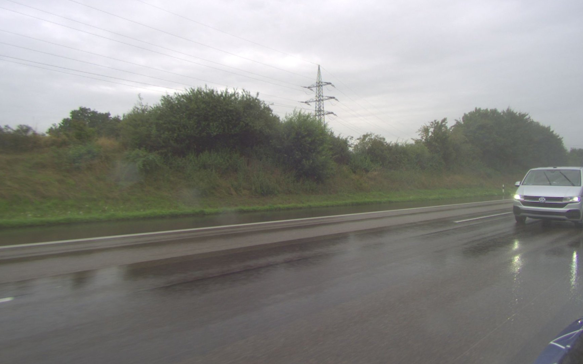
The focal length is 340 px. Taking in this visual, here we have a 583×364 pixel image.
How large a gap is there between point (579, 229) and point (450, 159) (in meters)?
33.9

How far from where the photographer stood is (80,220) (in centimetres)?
1104

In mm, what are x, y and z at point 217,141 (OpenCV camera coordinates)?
(-4919, -2577, 22092)

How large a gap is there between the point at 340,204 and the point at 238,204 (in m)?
5.82

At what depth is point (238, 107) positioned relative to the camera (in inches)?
850

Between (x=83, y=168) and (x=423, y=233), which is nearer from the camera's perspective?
(x=423, y=233)

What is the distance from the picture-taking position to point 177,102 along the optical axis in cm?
2030

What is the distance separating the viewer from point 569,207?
1032 cm

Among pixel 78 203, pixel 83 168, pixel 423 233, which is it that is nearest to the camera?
pixel 423 233

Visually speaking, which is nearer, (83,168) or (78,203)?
(78,203)

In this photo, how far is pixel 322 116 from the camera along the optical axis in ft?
85.4

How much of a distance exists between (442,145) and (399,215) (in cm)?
3165

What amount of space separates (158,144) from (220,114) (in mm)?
4379

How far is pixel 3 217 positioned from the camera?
11368 mm

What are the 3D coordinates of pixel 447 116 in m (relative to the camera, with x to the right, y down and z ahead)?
(19.25, -7.77, 41.32)

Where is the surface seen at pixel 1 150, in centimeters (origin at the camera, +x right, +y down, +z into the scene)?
(-1313, -136, 1518)

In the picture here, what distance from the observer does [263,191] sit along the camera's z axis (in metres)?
19.5

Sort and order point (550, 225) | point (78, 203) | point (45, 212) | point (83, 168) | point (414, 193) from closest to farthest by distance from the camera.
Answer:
point (550, 225) < point (45, 212) < point (78, 203) < point (83, 168) < point (414, 193)

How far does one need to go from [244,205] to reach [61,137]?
9.91m

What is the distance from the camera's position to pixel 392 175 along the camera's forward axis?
97.0ft

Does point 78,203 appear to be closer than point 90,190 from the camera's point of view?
Yes

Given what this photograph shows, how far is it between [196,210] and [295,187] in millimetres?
8763

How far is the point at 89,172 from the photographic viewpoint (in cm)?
1560
